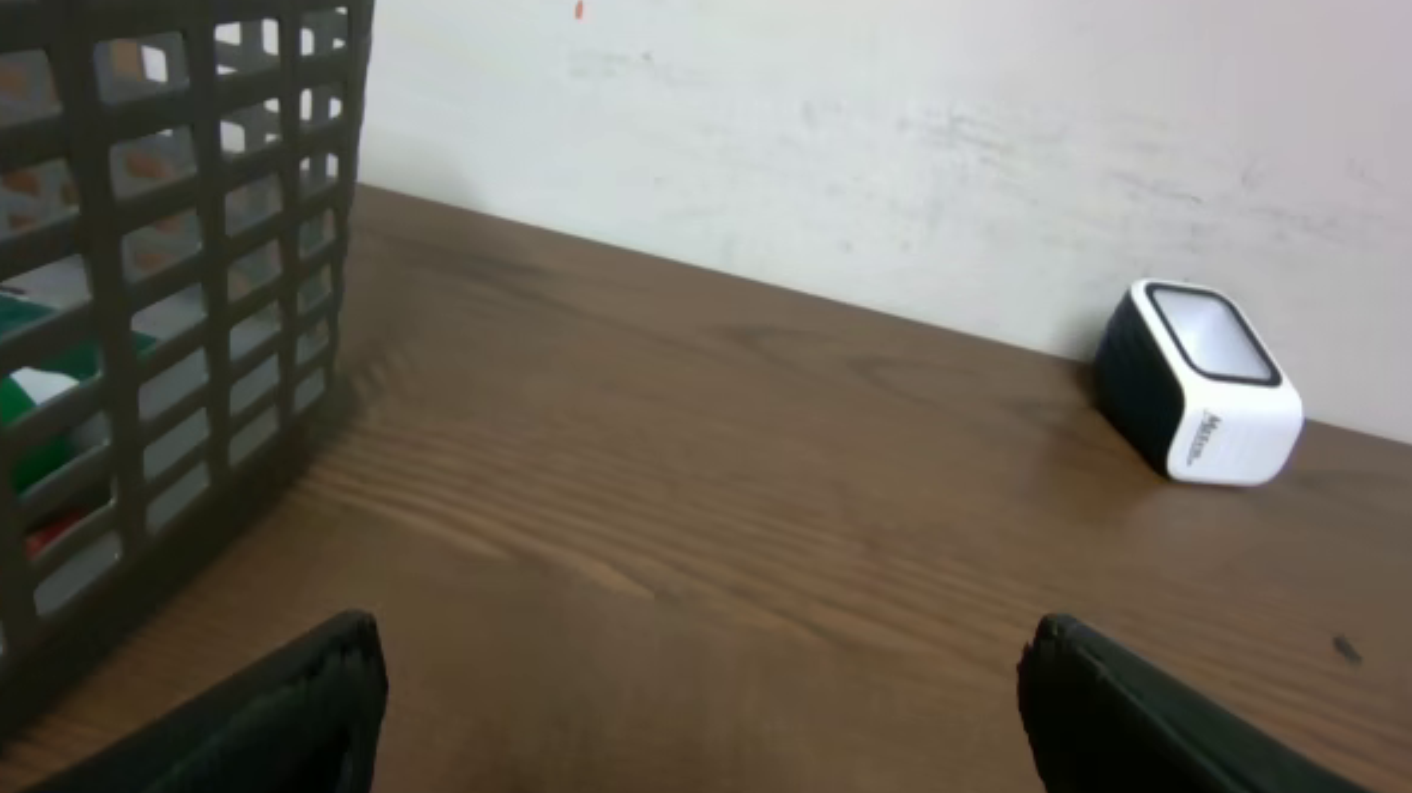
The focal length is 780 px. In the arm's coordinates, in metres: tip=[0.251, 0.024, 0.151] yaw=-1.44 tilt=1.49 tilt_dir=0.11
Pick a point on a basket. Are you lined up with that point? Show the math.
Basket: at (125, 374)
Going straight down, the gripper lands: below the image
Gap right in the image ~ -0.141 m
Gap up in the image ~ 0.108 m
Image right, in the arm's axes = (cos(yaw), sin(yaw)) = (cos(-1.44), sin(-1.44)) = (0.130, -0.991)
Image up, in the arm's axes = (-sin(yaw), cos(yaw)) = (0.991, 0.130)
Move = gap right * image right + gap up * image up = -0.141 * (0.130, -0.991) + 0.108 * (0.991, 0.130) = (0.089, 0.154) m
Target = tip + move = (0.251, 0.024) + (0.089, 0.154) = (0.340, 0.178) m
Distance to move = sqrt(0.089**2 + 0.154**2) = 0.178 m
Lined up (within 0.02 m)? 0.178 >= 0.02, so no
